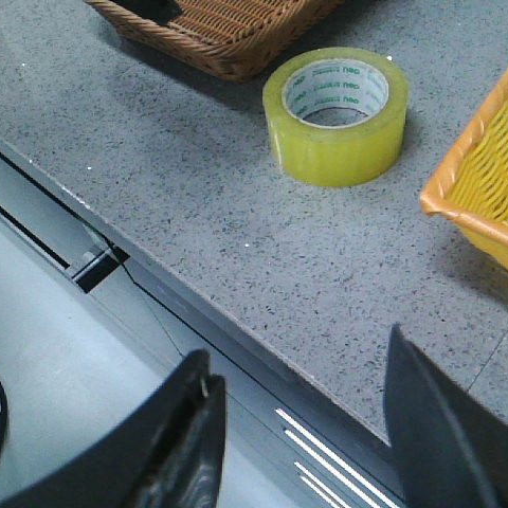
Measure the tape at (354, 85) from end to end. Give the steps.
Real size ≈ 10.2 cm
Opposite edges: (267, 116), (404, 116)
Size in the image = 404 - 267 = 137 px
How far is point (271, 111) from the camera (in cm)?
39.4
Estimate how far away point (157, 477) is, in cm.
7.0
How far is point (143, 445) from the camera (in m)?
0.076
